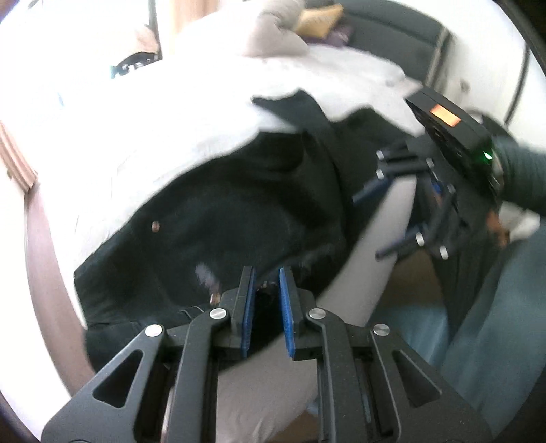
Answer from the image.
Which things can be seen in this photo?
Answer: A bed with pillows, dark fabric lying on it, and two black grippers are in view.
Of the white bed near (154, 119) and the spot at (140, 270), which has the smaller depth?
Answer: The spot at (140, 270).
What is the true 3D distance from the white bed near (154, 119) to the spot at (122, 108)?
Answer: 11.2 inches.
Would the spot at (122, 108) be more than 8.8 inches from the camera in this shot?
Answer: Yes.
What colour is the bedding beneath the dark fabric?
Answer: The bedding is white.
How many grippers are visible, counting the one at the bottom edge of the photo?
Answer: There are two grippers visible.
